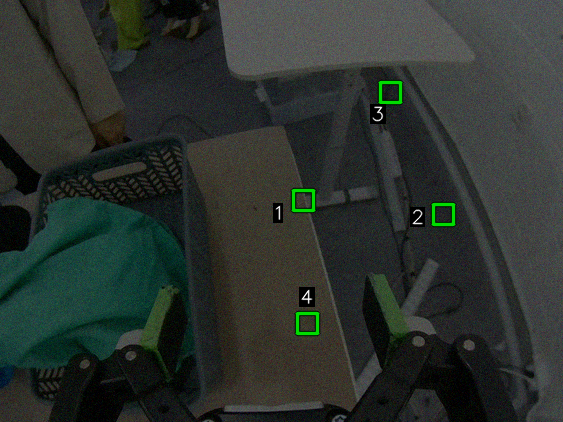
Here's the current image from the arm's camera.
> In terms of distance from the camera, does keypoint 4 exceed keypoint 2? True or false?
False.
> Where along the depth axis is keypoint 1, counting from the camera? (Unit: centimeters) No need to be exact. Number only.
46
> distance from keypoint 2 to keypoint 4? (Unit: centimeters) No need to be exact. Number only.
129
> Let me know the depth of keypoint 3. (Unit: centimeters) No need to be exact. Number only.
175
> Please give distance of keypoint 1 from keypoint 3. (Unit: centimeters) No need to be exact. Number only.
160
